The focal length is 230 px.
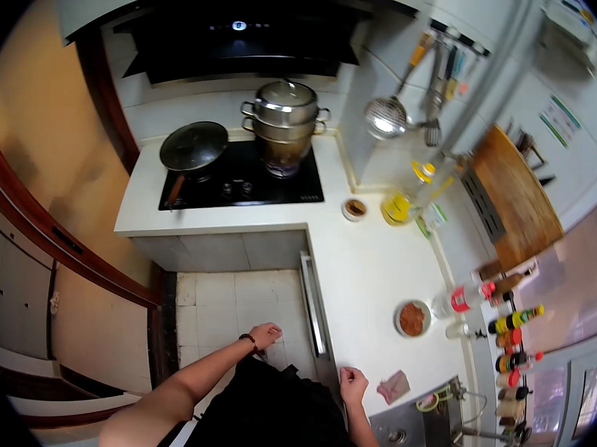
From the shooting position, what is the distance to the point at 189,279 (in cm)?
152.5

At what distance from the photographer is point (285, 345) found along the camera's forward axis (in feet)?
4.471

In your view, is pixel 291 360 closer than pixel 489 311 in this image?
No

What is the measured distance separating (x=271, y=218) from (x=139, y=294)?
1067mm

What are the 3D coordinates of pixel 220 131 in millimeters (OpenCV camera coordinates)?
(-355, -411, 928)

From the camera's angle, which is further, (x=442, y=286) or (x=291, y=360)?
(x=291, y=360)

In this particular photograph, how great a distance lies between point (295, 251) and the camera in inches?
49.74

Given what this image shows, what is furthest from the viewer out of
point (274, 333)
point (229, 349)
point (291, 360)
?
point (291, 360)

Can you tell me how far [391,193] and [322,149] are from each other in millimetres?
426

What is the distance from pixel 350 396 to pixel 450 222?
787 mm

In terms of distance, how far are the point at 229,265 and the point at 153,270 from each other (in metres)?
0.549

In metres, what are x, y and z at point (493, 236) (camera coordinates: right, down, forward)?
(0.635, 0.049, 0.549)

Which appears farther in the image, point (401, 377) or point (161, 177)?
point (161, 177)

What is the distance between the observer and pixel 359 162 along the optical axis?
101.8cm

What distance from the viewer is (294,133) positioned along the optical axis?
84.8cm

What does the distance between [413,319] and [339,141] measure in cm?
96.3

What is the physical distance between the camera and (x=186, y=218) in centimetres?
90.3

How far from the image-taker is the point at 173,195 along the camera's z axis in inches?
29.55

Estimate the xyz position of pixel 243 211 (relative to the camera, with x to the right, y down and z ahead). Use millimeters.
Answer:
(-232, -50, 952)

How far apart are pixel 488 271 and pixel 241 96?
1.404 m

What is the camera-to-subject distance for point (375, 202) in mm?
998

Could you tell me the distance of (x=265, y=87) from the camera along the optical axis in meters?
0.764

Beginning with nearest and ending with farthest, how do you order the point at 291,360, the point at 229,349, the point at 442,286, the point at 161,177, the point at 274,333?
the point at 229,349 → the point at 274,333 → the point at 442,286 → the point at 161,177 → the point at 291,360
